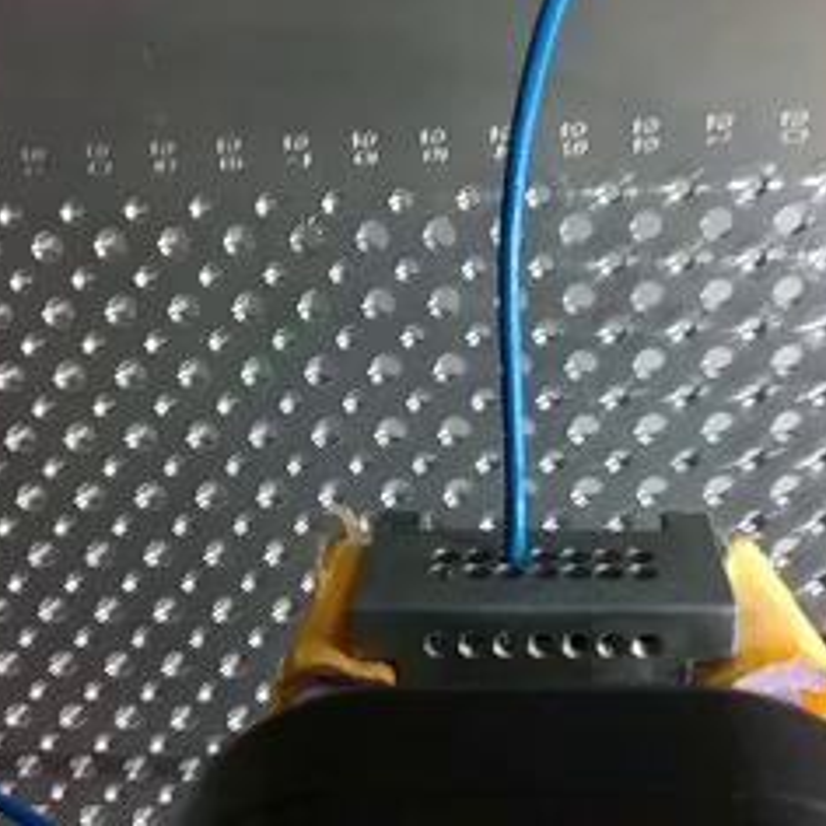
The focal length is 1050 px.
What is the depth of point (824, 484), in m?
0.314
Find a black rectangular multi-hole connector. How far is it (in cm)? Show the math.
Position in the image: (610, 610)
Edges: (355, 600), (733, 600)
Apparent size = 733 - 355 = 378 px
Actual size: about 4.0 cm
Distance = focal length * actual size / apparent size = 1050 * 4.0 / 378 = 11.1 cm
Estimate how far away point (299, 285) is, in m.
0.314
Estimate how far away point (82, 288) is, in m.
0.320
